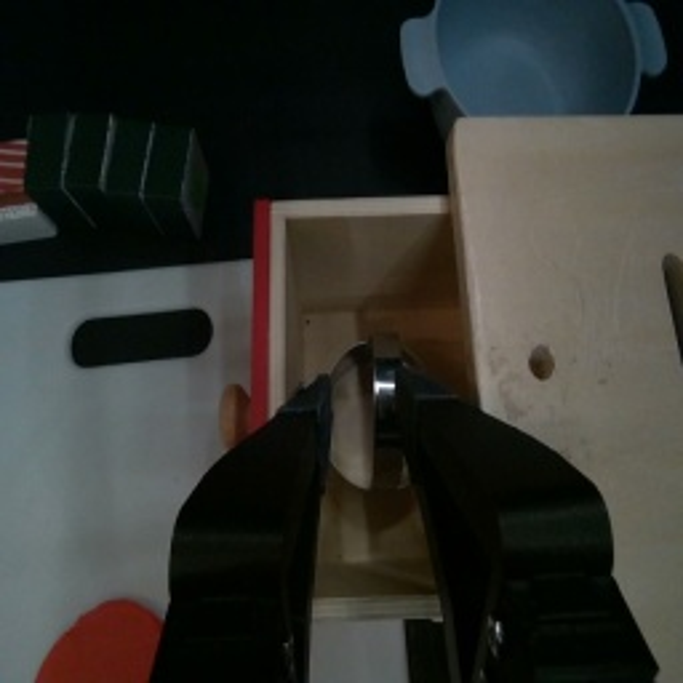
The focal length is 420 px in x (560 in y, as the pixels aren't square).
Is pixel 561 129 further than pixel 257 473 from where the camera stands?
Yes

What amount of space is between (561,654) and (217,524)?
2.26 inches

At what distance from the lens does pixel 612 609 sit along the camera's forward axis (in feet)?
0.22

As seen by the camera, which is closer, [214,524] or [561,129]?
[214,524]

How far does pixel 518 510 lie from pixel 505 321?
6.7cm

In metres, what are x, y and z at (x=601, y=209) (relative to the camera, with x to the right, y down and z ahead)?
(0.089, -0.034, 0.140)

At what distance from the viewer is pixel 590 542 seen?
0.232 feet

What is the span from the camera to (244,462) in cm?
8.8

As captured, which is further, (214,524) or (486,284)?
(486,284)

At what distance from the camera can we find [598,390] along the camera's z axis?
0.412ft

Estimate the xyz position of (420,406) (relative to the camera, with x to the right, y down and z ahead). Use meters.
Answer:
(0.022, 0.013, 0.113)

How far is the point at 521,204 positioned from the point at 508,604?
0.338 feet

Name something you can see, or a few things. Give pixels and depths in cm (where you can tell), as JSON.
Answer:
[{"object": "white board", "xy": [134, 484]}, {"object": "metal cutter", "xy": [385, 377]}, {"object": "wooden box", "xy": [564, 270], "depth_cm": 13.4}, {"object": "dark green sushi roll", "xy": [121, 169]}]

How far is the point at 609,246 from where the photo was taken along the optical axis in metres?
0.14

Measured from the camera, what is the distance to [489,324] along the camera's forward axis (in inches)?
5.08

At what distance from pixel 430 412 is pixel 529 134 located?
90 millimetres

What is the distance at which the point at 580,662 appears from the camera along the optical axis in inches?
2.47

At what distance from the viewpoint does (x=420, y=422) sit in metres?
0.11
